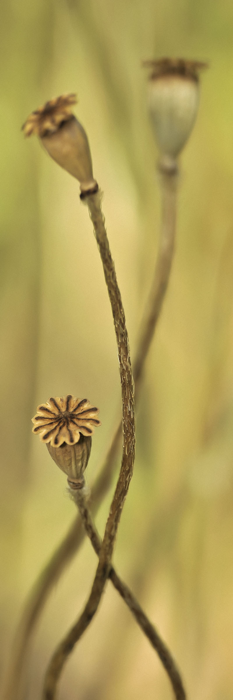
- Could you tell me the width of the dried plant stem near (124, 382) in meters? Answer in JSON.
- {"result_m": 0.002}
